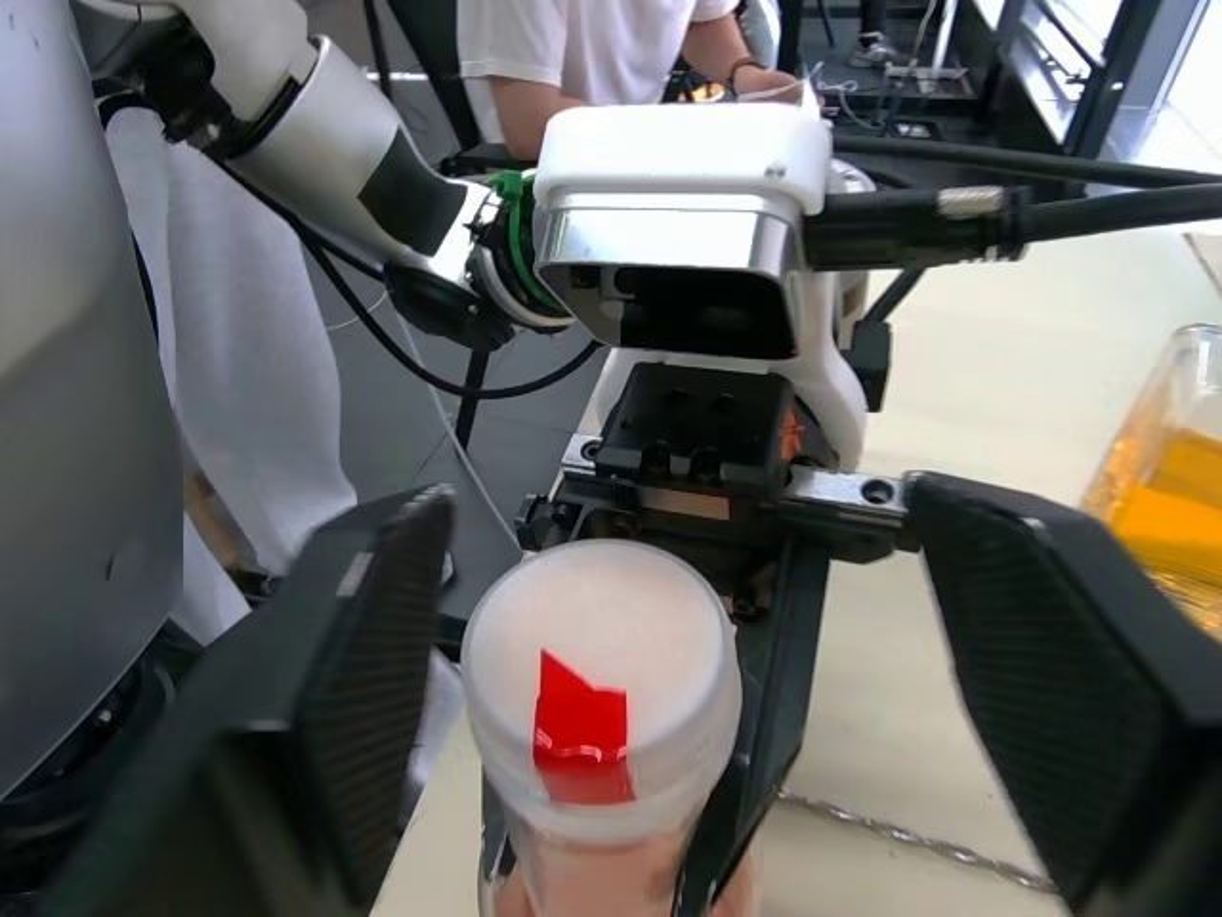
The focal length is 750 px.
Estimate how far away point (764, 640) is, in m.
0.14
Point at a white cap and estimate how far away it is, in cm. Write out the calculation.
Pixel: (631, 621)
Edges: (579, 544), (628, 840)
Size in pixels = √((628 - 579)² + (840 - 544)²) = 300 px
Physical size ≈ 4.2 cm
Depth = focal length × physical size / size in pixels = 750 × 4.2 / 300 = 10.5 cm
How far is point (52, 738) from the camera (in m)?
0.29
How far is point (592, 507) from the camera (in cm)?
15.9
